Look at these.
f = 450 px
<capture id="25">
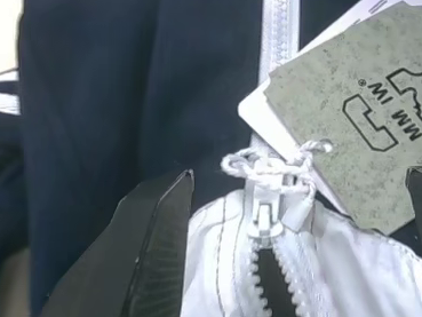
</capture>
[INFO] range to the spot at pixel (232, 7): 16.3cm.
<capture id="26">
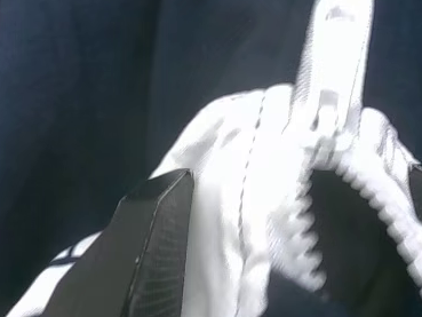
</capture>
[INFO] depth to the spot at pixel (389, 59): 10.6cm.
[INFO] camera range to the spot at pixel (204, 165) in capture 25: 14.8cm.
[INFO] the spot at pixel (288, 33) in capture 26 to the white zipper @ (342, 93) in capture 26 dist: 2.0cm.
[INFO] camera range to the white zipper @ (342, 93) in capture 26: 10.1cm.
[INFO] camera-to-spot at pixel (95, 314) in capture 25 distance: 6.0cm.
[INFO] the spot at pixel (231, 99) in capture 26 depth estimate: 10.7cm.
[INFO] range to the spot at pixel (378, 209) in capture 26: 9.0cm.
